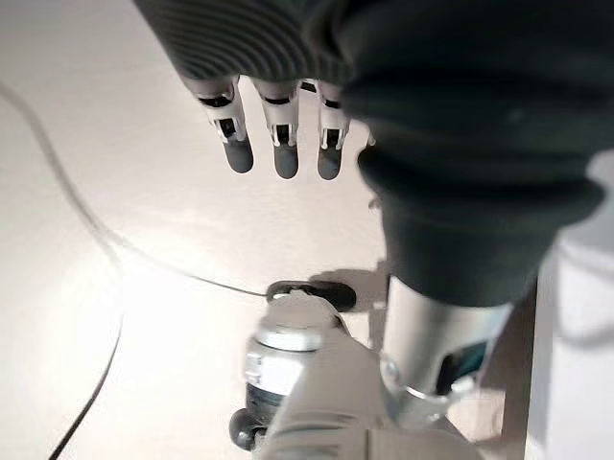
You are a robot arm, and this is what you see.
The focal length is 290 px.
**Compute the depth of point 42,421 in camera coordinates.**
553 mm

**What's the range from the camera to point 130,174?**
630 mm

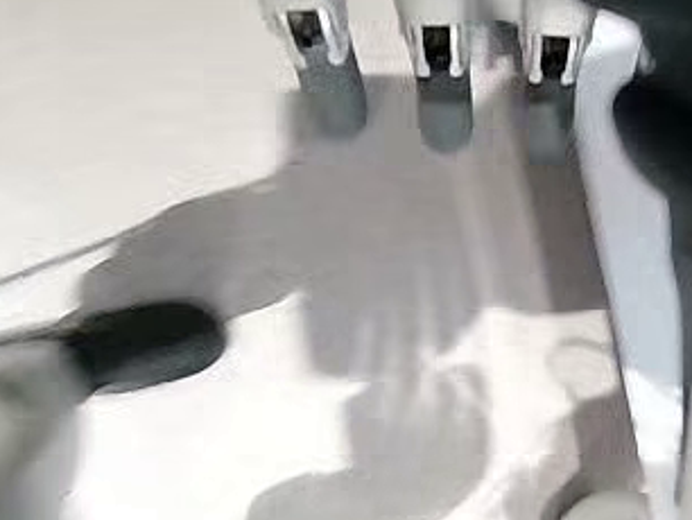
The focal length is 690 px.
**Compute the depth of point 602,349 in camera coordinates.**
695 mm

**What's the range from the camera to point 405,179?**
667 mm

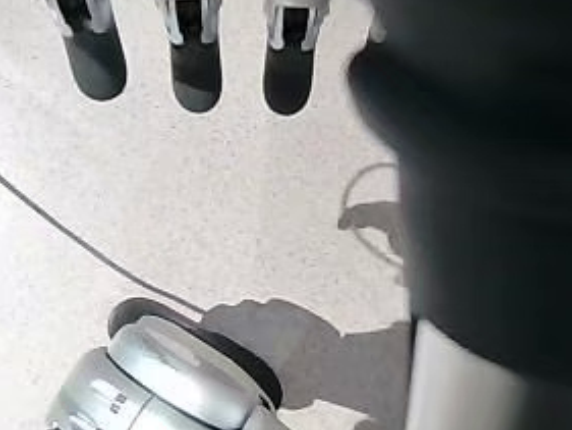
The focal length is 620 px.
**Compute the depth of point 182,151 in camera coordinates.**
634 mm

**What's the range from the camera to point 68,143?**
601 mm

